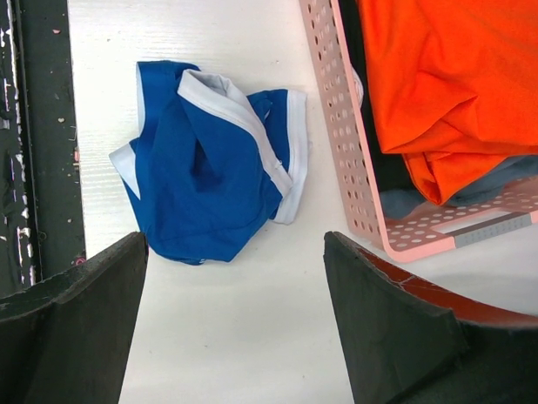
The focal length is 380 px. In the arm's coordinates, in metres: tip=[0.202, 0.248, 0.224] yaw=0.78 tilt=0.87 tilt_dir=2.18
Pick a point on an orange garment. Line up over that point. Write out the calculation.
Orange garment: pixel (487, 56)
Going straight down, the gripper lands at: (199, 210)
Gap right in the picture ~ 0.221 m
Gap up in the picture ~ 0.121 m
Picture right, in the arm's axes = (cos(yaw), sin(yaw)) = (cos(0.78), sin(0.78)) = (0.711, 0.703)
Picture up, in the arm's axes = (-sin(yaw), cos(yaw)) = (-0.703, 0.711)
Move = gap right * picture right + gap up * picture up = 0.221 * (0.711, 0.703) + 0.121 * (-0.703, 0.711) = (0.072, 0.241) m
Goal = tip + move = (0.202, 0.248) + (0.072, 0.241) = (0.274, 0.489) m
Distance to move = sqrt(0.072**2 + 0.241**2) = 0.252 m
Already lined up (within 0.02 m)? 0.252 >= 0.02, so no
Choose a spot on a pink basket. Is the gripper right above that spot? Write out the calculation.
Pink basket: pixel (441, 229)
Going straight down, the gripper lands at: (199, 210)
Gap right in the picture ~ 0.220 m
Gap up in the picture ~ -0.019 m
Picture right, in the arm's axes = (cos(yaw), sin(yaw)) = (cos(0.78), sin(0.78)) = (0.711, 0.703)
Picture up, in the arm's axes = (-sin(yaw), cos(yaw)) = (-0.703, 0.711)
Move = gap right * picture right + gap up * picture up = 0.220 * (0.711, 0.703) + (-0.019) * (-0.703, 0.711) = (0.170, 0.141) m
Goal = tip + move = (0.202, 0.248) + (0.170, 0.141) = (0.372, 0.389) m
Distance to move = sqrt(0.170**2 + 0.141**2) = 0.221 m
Lined up (within 0.02 m)? 0.221 >= 0.02, so no
